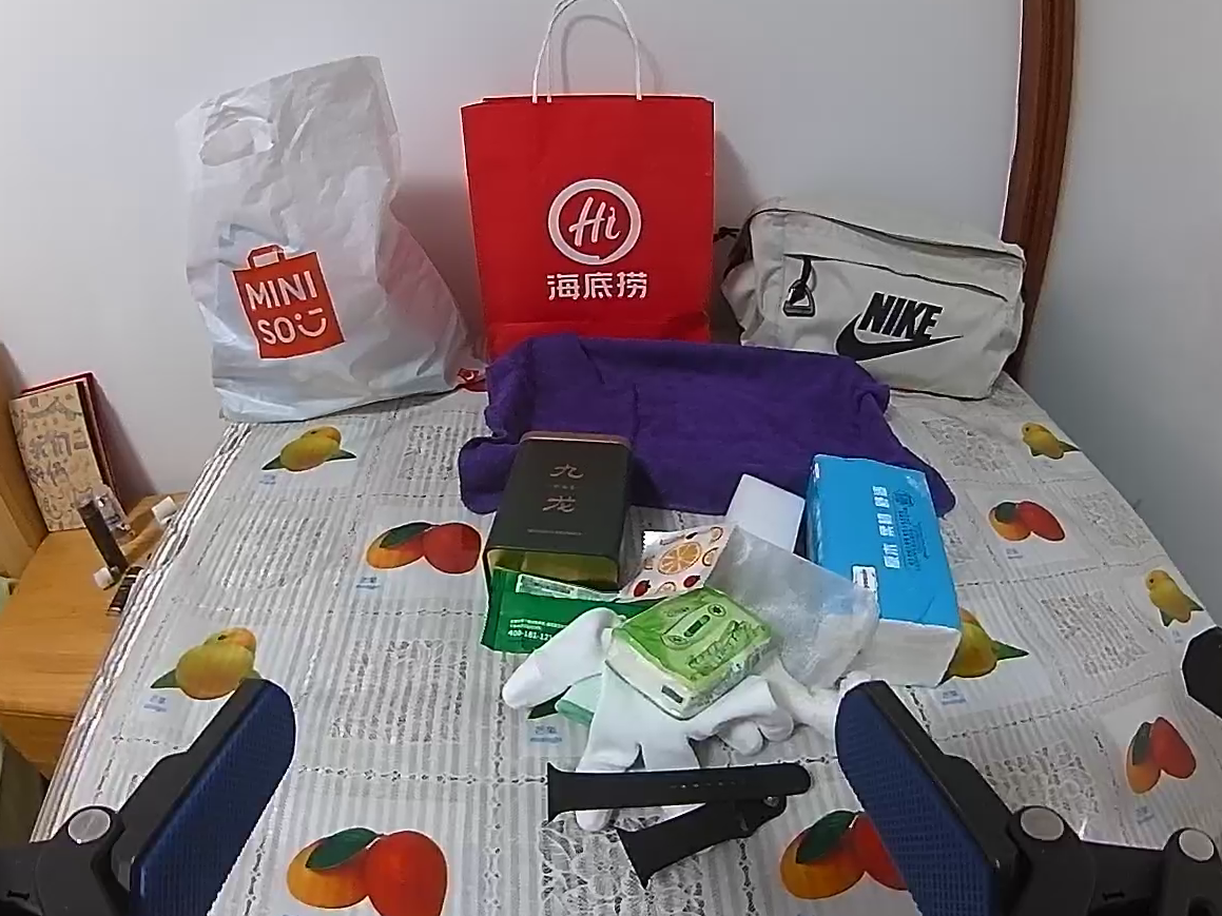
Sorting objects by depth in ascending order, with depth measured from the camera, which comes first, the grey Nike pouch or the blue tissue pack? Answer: the blue tissue pack
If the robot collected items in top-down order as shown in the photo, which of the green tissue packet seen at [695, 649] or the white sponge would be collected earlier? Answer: the white sponge
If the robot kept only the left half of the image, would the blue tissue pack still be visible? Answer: no
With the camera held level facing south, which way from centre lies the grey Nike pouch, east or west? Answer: west
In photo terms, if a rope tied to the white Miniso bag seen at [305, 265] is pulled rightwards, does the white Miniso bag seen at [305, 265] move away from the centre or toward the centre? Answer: toward the centre
